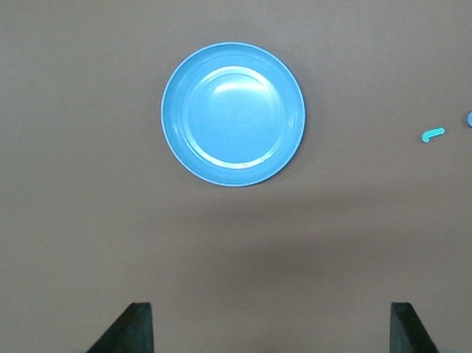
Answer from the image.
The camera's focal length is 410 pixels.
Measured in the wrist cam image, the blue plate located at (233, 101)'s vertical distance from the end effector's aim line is 107 mm up.
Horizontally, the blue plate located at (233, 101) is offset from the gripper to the left.
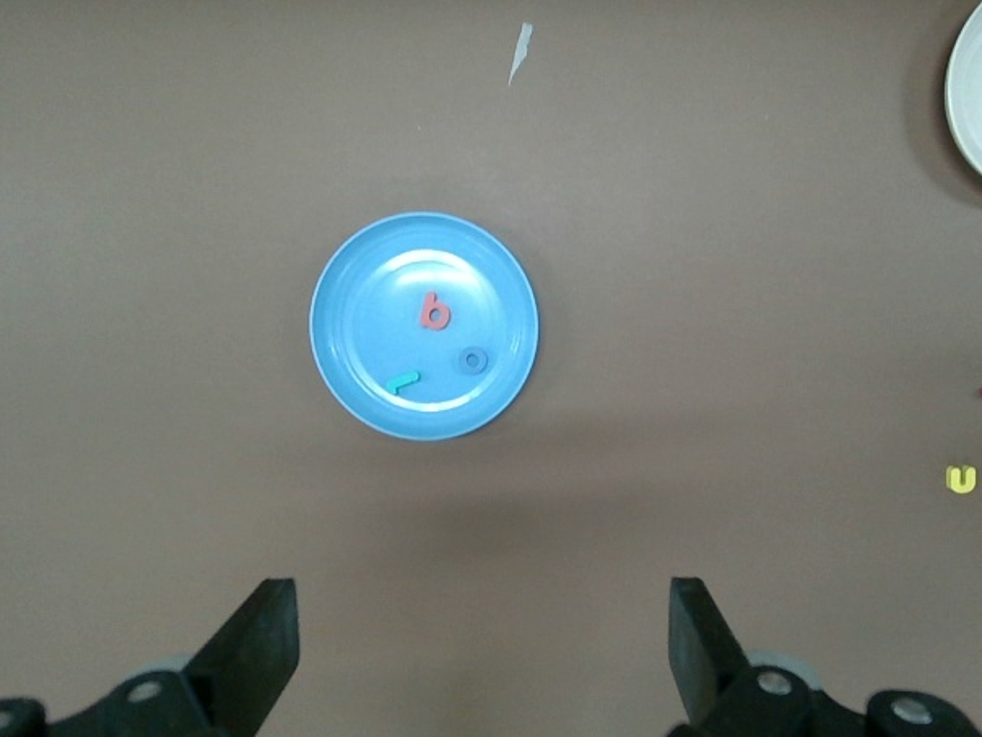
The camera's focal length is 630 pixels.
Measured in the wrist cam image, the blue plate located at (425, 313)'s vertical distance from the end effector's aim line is 63 mm up.
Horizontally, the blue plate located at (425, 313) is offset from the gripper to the left.
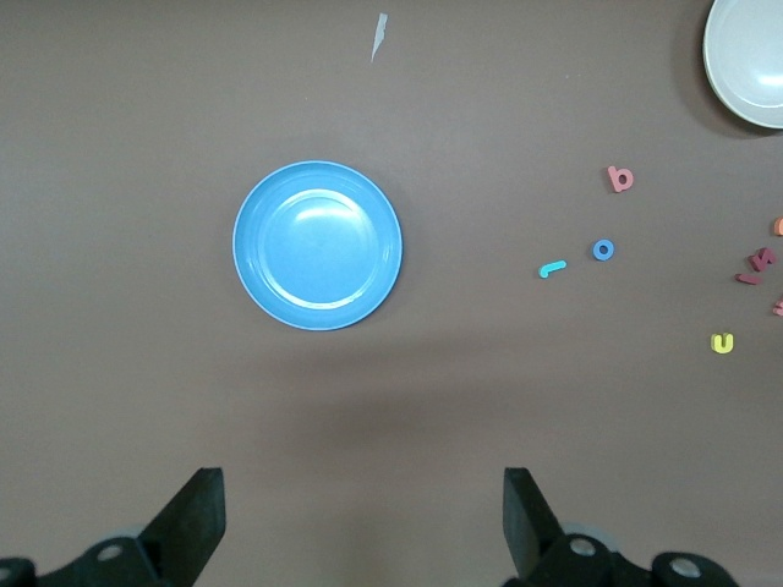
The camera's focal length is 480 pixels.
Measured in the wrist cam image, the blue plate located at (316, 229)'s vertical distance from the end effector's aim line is 110 mm up.
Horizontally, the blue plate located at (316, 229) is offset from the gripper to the left.
